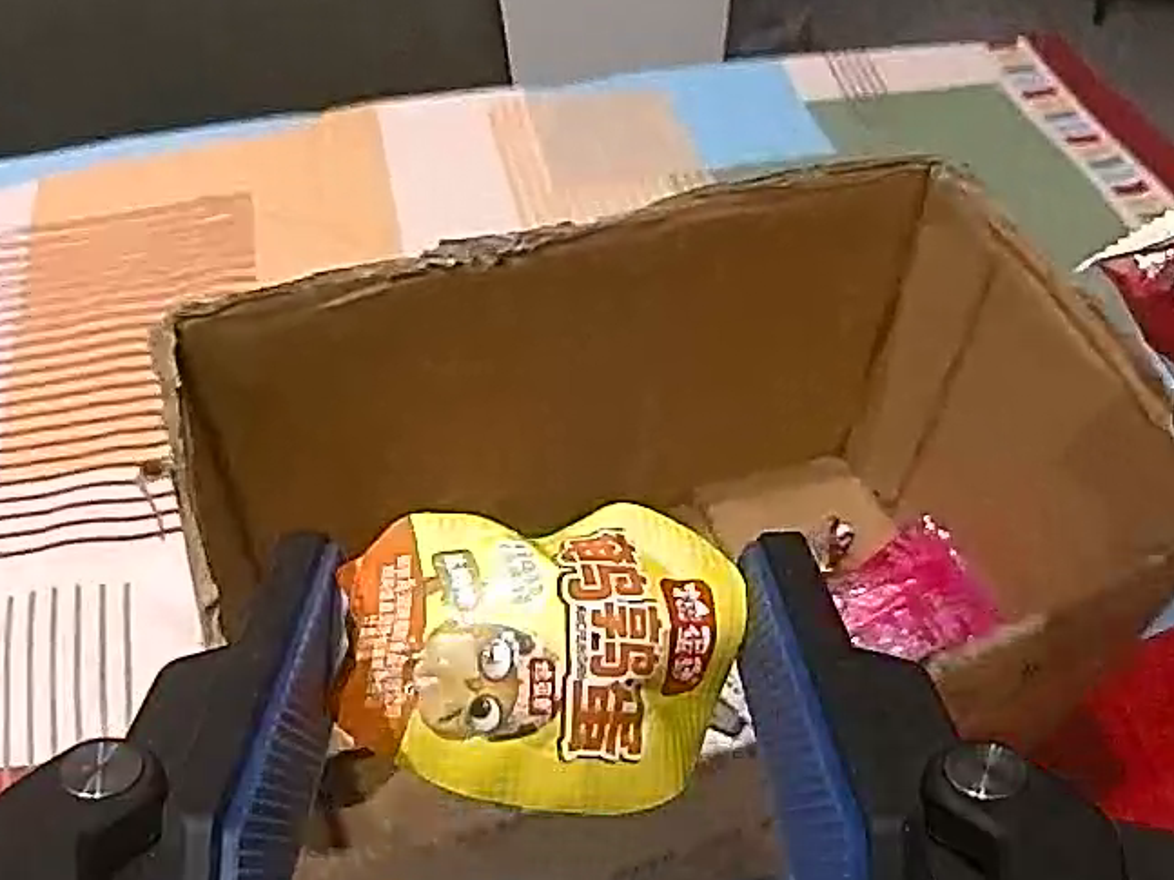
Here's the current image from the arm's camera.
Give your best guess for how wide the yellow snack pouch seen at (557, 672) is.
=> 3.9 centimeters
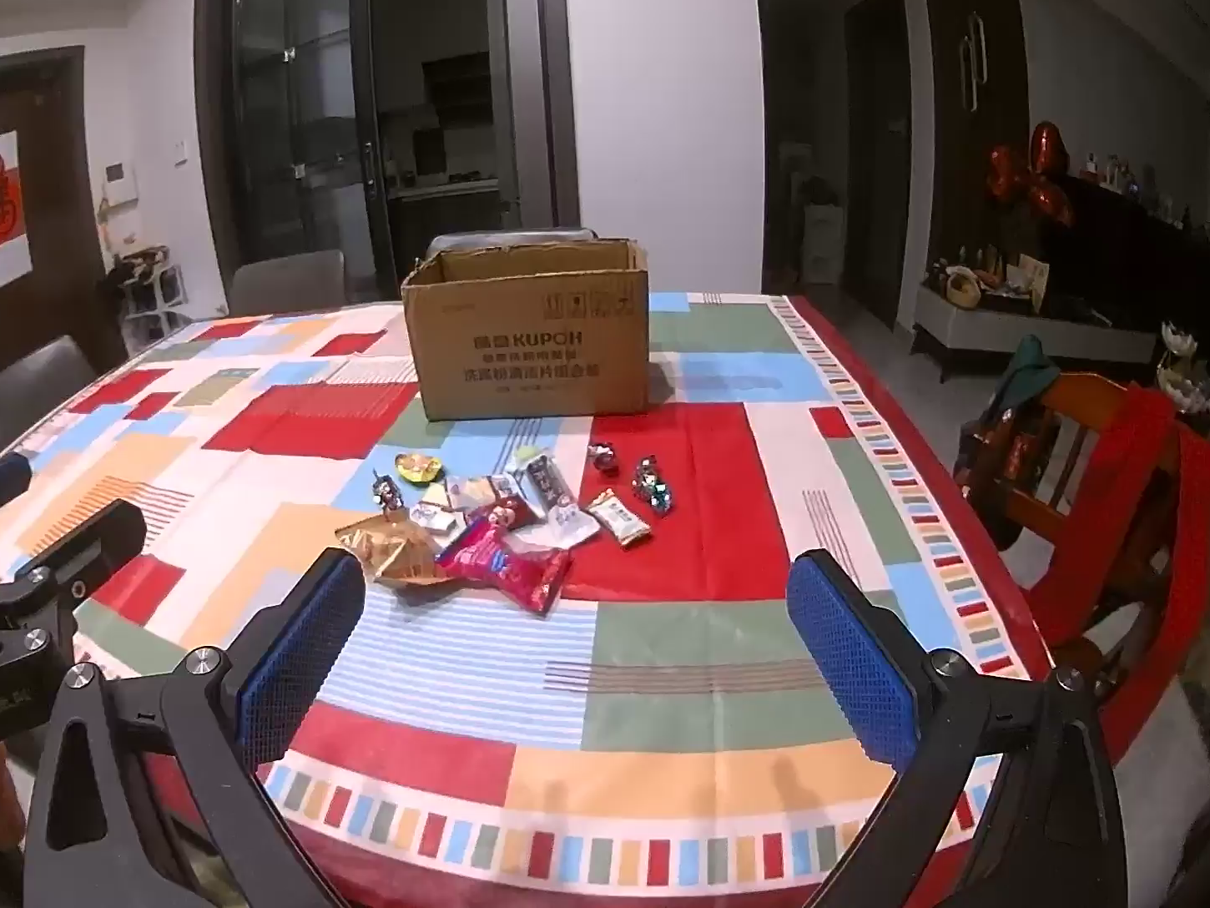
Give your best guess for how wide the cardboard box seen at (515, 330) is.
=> 22.9 centimeters
